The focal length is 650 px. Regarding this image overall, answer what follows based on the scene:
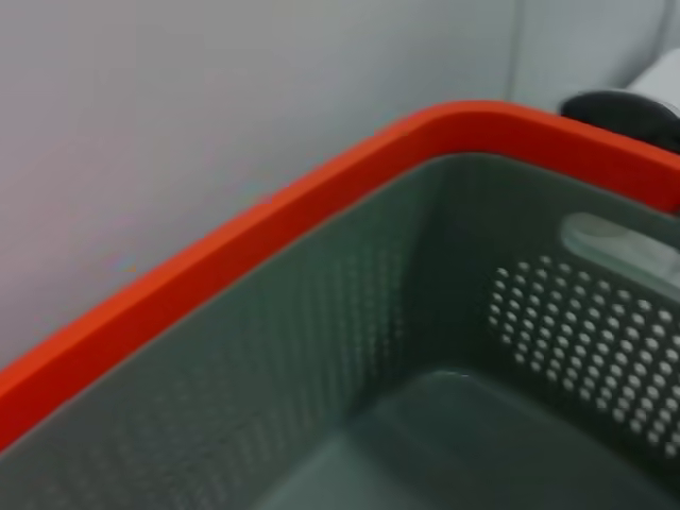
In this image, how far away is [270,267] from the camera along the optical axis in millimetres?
277

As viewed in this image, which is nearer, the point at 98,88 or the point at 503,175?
the point at 98,88

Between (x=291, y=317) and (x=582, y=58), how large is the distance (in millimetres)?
390

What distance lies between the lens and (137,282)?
0.240m

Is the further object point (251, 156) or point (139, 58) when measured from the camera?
point (251, 156)

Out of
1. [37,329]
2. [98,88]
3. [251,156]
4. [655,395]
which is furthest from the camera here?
[655,395]

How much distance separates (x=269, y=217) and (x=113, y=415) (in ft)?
0.321

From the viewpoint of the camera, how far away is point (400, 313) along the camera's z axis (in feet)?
1.245

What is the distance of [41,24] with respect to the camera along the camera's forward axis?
7.91 inches

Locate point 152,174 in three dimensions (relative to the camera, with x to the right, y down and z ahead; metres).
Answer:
(-0.073, -0.034, 0.261)

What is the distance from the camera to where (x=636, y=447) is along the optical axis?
0.365 m

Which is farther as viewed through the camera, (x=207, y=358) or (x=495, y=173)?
(x=495, y=173)

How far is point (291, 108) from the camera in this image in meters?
0.301

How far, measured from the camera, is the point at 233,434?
1.045 feet

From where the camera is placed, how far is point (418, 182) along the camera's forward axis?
319 millimetres

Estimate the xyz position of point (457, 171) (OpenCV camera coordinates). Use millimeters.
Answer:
(62, -44, 324)

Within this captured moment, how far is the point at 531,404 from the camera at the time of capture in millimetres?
403

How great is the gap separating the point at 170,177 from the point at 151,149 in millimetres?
18

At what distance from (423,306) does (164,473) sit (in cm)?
17.3

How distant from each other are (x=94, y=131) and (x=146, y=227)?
5.2cm

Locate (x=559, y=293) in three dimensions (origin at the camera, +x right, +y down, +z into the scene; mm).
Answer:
(120, 18, 345)

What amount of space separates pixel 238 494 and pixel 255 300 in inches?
5.16

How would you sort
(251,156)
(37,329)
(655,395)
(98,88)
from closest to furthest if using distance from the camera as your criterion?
(98,88) < (37,329) < (251,156) < (655,395)
